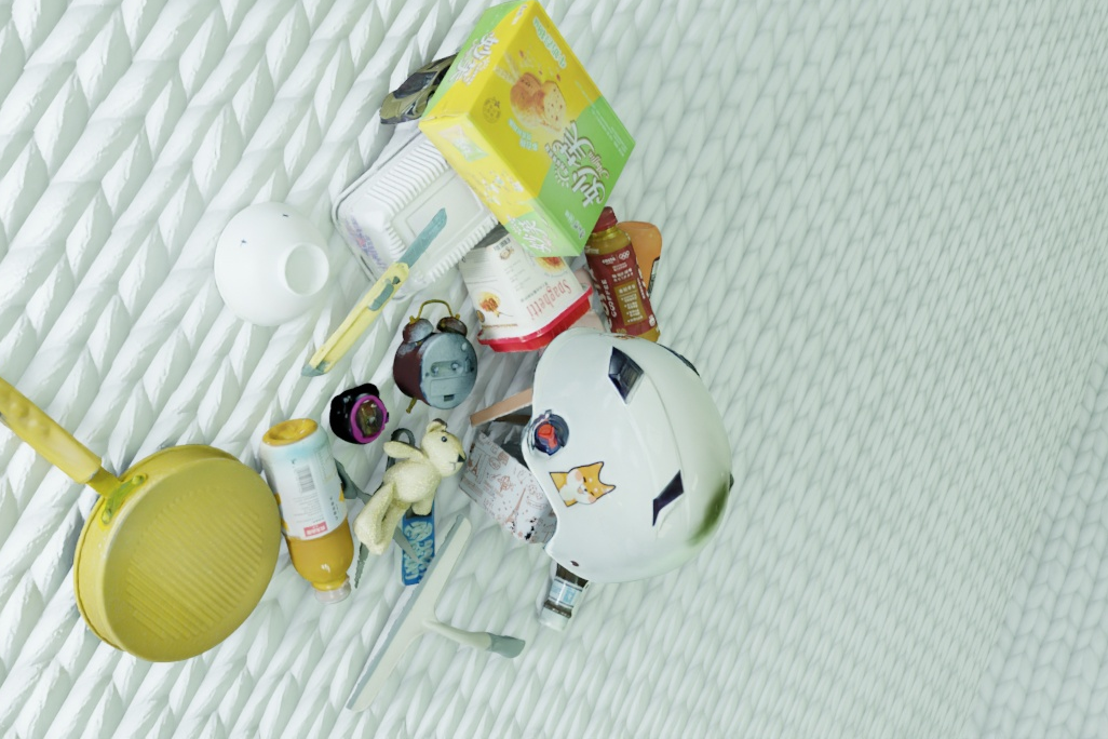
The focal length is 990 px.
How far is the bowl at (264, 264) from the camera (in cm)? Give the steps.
Opposite edges: (271, 201), (271, 326)
Actual span ≈ 11.6 cm
Apparent span = 326 - 201 = 125 px
Depth = focal length * actual span / apparent span = 990 * 11.6 / 125 = 91.9 cm
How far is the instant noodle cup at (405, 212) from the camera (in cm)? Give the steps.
Opposite edges: (362, 267), (464, 180)
Actual span ≈ 13.7 cm
Apparent span = sqrt((464 - 362)^2 + (267 - 180)^2) = 134 px
Depth = focal length * actual span / apparent span = 990 * 13.7 / 134 = 101.2 cm
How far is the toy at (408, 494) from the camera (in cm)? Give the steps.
Opposite edges: (445, 423), (360, 543)
Actual span ≈ 15.2 cm
Apparent span = sqrt((445 - 360)^2 + (543 - 423)^2) = 147 px
Depth = focal length * actual span / apparent span = 990 * 15.2 / 147 = 102.4 cm
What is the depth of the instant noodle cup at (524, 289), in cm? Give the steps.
Opposite edges: (474, 246), (556, 336)
Actual span ≈ 13.4 cm
Apparent span = sqrt((556 - 474)^2 + (336 - 246)^2) = 122 px
Depth = focal length * actual span / apparent span = 990 * 13.4 / 122 = 108.7 cm
